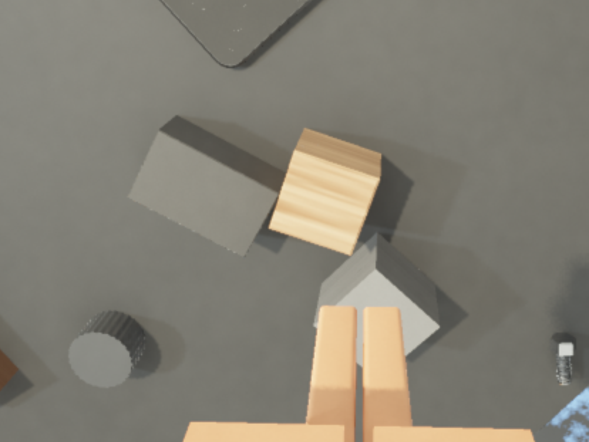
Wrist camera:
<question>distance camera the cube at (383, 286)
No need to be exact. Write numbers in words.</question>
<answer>thirty-four centimetres</answer>
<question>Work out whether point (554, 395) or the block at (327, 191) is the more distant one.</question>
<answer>point (554, 395)</answer>
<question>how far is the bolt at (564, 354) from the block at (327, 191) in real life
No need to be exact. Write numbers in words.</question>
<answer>seventeen centimetres</answer>
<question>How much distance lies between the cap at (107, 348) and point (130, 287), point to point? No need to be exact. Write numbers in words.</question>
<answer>four centimetres</answer>
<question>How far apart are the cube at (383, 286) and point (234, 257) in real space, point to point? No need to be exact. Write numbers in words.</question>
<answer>ten centimetres</answer>
